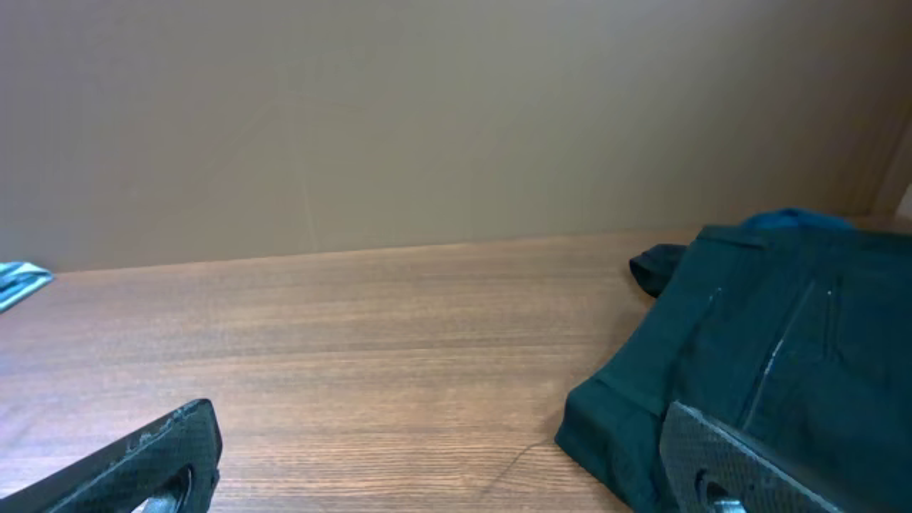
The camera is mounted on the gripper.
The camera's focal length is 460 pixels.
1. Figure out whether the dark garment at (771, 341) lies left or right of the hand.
right
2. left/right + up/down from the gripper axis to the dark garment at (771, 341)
right by 194 millimeters, down by 92 millimeters
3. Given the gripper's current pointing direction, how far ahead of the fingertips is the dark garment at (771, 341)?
162 millimeters
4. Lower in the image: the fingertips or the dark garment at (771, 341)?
the fingertips
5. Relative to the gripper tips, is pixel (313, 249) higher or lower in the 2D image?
higher
